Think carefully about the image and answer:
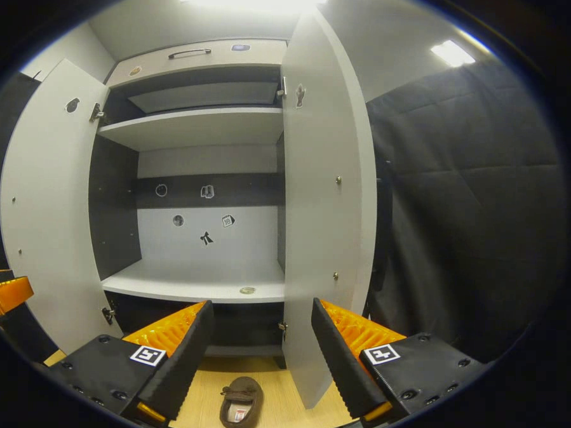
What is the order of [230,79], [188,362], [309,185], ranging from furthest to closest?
[230,79] → [309,185] → [188,362]

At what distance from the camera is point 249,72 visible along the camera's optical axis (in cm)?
43.1

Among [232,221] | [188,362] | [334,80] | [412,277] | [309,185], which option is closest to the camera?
[188,362]

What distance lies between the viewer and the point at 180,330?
0.089 meters

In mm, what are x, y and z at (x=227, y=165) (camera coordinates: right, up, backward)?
(-192, 186, -637)

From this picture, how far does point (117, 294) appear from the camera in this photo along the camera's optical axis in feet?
1.223

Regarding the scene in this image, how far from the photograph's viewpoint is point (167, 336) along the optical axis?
7.9 centimetres

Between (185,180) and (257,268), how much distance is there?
1.331 ft

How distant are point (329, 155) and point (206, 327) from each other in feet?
0.658

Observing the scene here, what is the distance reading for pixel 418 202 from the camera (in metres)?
0.808

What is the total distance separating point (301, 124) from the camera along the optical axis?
280 mm

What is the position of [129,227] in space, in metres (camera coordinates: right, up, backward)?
(-0.507, -0.049, -0.519)

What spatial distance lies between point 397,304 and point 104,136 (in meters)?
1.447

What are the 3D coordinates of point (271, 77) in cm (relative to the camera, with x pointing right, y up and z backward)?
(-2.6, 45.2, -46.3)

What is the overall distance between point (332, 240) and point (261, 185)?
50.5 cm

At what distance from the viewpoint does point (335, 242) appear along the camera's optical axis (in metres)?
0.187

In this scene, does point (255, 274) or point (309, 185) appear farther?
point (255, 274)

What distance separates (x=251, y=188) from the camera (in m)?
0.656

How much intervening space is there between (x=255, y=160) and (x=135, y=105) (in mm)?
507

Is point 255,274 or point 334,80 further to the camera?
point 255,274

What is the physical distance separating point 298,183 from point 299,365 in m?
0.362

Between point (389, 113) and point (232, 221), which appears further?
point (389, 113)

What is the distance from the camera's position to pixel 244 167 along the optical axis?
2.126ft
